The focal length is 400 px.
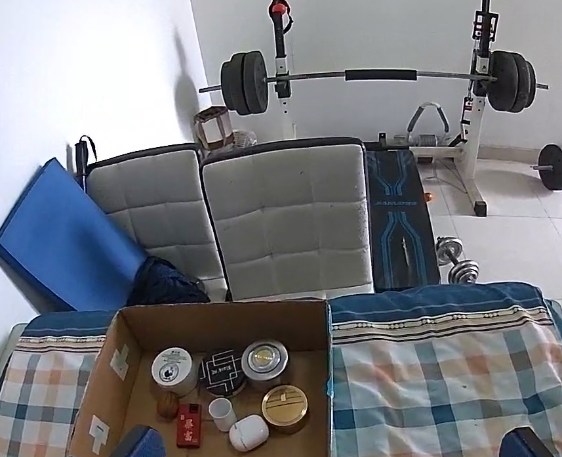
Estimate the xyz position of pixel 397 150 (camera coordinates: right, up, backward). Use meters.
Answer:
(0.662, 0.478, -2.263)

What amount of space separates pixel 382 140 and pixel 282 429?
206.2cm

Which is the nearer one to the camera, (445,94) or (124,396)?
(124,396)

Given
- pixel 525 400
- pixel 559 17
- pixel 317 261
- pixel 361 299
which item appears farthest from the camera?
pixel 559 17

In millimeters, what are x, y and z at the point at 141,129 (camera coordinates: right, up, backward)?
(-614, 454, -1661)

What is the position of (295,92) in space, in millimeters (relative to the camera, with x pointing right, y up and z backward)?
(67, 826, -2327)

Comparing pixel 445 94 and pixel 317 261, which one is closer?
pixel 317 261

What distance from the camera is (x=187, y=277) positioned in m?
1.296

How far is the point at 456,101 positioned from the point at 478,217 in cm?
75.4

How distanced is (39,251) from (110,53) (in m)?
0.860

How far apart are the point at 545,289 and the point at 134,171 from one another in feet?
5.663

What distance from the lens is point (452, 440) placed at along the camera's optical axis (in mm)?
469

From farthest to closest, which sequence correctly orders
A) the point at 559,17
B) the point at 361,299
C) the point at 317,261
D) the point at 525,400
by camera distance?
the point at 559,17 → the point at 317,261 → the point at 361,299 → the point at 525,400

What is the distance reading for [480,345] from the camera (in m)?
0.568

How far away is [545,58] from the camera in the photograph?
1.915m

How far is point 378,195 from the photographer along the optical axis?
195.9 centimetres

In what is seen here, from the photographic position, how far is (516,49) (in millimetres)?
1932

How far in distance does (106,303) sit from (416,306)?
0.852 meters

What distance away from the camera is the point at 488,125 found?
2.293 meters

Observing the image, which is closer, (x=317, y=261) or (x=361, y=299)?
(x=361, y=299)

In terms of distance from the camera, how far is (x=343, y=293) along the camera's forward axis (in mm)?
1107

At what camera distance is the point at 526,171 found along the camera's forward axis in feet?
7.506

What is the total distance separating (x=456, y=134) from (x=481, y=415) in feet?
7.154
